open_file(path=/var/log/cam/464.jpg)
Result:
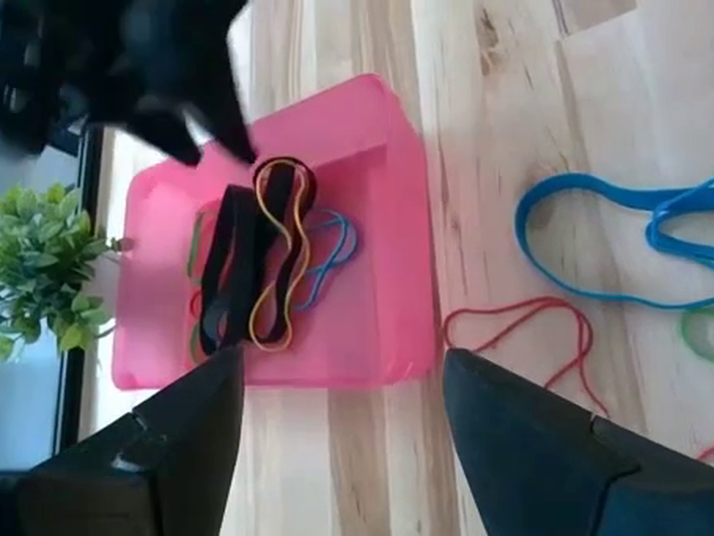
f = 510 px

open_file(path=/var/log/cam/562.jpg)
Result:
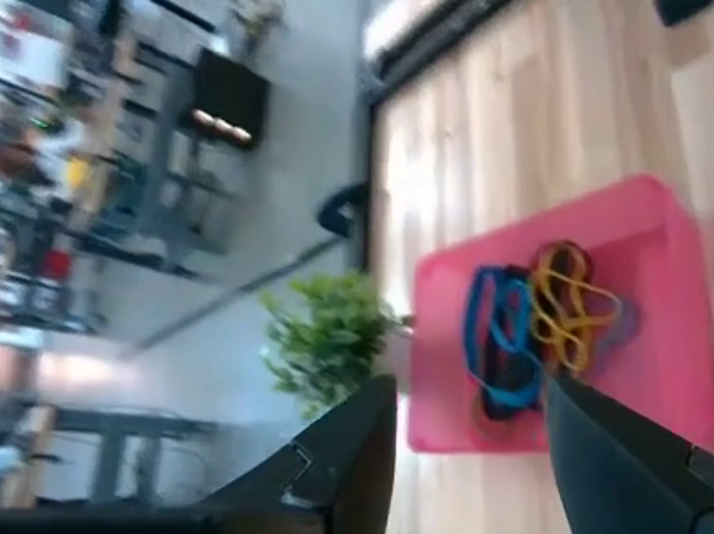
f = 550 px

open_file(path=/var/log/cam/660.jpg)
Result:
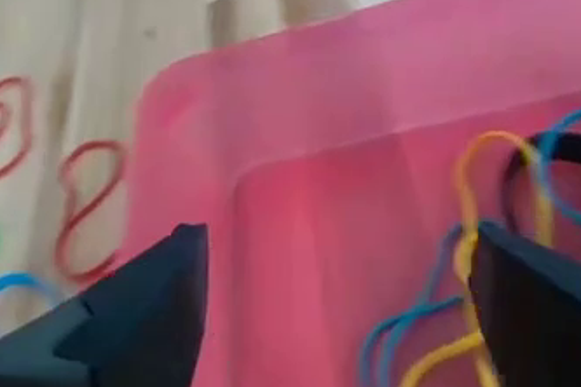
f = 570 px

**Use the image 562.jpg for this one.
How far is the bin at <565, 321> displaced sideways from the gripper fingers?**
right 9.8 centimetres

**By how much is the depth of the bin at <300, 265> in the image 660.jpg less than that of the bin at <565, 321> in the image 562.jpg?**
21.7 centimetres

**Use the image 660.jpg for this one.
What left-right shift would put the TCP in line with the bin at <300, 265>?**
left 0.7 centimetres

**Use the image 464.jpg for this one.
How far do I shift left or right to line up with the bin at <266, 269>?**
left 4.5 centimetres

